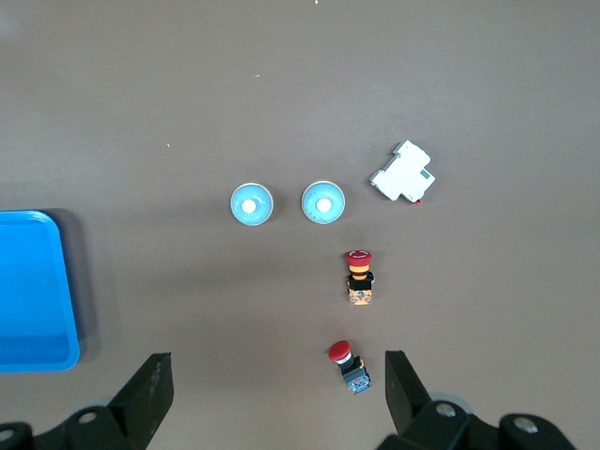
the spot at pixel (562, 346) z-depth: 57 centimeters
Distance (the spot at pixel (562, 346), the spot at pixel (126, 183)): 73 centimeters
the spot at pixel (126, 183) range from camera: 56 centimeters
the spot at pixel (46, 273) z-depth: 58 centimeters
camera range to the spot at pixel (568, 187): 52 centimeters
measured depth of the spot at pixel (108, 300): 59 centimeters
